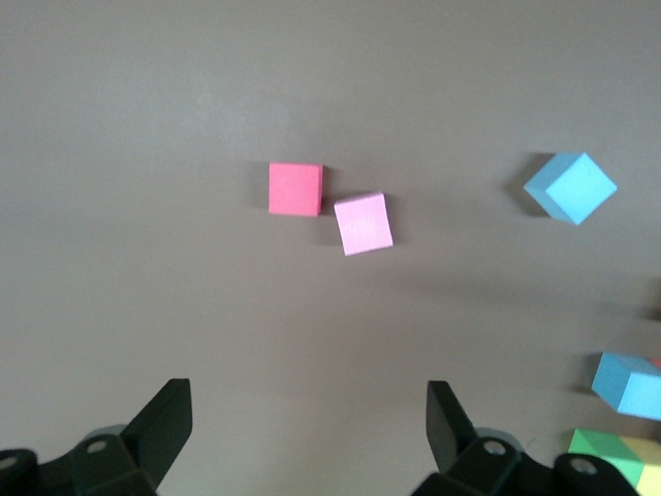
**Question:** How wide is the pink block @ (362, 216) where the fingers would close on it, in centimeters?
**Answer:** around 5.8cm

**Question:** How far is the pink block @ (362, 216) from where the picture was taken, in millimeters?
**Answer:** around 481mm

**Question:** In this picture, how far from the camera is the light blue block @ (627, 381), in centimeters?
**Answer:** around 52.0cm

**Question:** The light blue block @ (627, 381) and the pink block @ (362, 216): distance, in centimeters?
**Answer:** around 41.3cm

